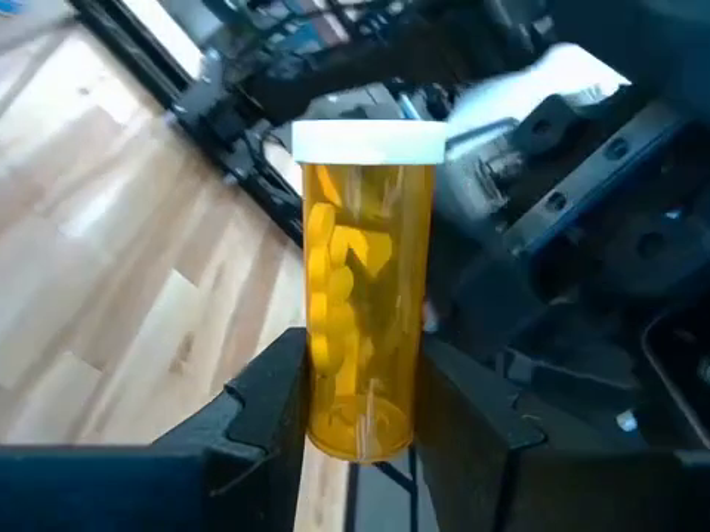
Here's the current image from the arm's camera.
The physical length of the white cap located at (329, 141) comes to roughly 3 centimetres.
